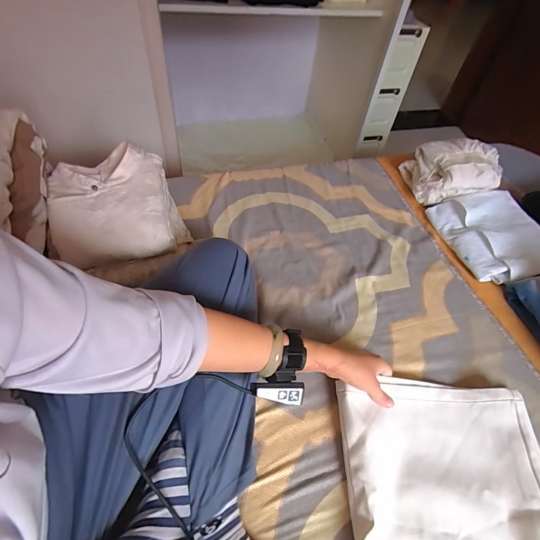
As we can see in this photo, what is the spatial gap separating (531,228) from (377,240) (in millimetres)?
379

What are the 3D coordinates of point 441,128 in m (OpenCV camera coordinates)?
(1.218, -1.010, 2.290)

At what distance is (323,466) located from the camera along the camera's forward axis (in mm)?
465

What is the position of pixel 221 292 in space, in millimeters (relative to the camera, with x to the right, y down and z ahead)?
(-70, 32, 465)

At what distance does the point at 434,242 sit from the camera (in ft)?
2.478

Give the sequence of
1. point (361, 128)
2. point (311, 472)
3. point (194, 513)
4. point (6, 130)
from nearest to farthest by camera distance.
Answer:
point (194, 513) → point (311, 472) → point (6, 130) → point (361, 128)

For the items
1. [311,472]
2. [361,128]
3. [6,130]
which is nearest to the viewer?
[311,472]

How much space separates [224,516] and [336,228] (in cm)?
58.1

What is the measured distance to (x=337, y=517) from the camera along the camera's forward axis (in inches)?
17.18

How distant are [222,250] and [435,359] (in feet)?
1.375

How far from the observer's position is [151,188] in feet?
2.027

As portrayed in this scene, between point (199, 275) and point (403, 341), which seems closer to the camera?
point (199, 275)

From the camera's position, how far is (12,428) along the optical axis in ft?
0.861

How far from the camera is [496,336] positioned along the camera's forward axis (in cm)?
61.6

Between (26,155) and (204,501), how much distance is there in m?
0.592

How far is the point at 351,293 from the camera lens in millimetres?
642

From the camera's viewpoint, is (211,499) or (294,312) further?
(294,312)

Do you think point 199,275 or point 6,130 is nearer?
point 199,275

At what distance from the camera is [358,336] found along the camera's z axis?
580 mm

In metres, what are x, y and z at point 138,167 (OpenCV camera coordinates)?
(-0.256, -0.200, 0.629)

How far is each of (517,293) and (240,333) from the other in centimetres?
58.7

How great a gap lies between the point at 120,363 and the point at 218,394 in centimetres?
19.1

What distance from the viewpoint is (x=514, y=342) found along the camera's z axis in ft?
2.009
